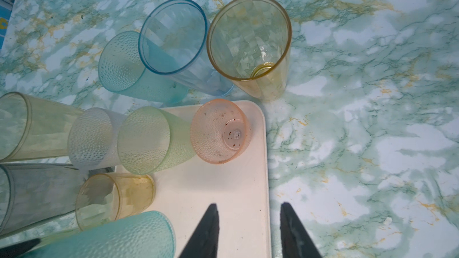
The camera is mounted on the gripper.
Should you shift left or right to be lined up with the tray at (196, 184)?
left

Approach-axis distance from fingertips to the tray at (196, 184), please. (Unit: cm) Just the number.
15.9

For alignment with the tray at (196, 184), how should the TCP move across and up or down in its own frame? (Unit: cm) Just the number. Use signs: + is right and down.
[-8.1, 15.9]

